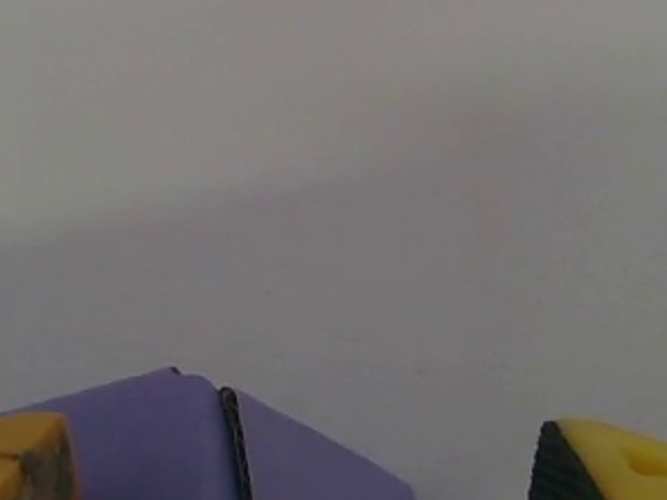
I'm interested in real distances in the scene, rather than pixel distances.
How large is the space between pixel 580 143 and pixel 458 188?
30 mm

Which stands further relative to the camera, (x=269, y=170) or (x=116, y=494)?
(x=269, y=170)

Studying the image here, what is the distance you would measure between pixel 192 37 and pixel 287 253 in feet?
0.23

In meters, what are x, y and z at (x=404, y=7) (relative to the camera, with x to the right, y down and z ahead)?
(0.019, -0.064, 0.227)

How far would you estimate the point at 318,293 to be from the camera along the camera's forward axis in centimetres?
21.2

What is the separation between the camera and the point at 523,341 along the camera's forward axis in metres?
0.20

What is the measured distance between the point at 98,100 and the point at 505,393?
13.6cm

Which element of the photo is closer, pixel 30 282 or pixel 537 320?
pixel 537 320

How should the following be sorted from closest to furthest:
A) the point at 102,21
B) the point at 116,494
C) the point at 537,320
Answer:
the point at 116,494
the point at 537,320
the point at 102,21

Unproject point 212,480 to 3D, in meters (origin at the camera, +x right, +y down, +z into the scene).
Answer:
(-0.012, 0.023, 0.093)

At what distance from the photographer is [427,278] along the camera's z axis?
206 millimetres

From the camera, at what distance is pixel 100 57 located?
24.9 cm

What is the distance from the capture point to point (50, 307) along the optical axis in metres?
0.23

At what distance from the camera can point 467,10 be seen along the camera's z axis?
0.730ft

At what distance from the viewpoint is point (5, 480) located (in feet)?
0.26

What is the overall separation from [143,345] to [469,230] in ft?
0.28

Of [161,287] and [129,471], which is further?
[161,287]

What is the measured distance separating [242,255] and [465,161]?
0.06 meters

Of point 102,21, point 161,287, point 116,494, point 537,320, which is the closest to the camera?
point 116,494

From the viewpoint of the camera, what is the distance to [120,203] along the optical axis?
234 millimetres

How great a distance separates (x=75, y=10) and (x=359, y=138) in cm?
10.2

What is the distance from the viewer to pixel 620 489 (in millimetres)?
80

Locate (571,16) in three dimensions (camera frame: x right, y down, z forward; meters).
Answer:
(0.059, -0.058, 0.214)
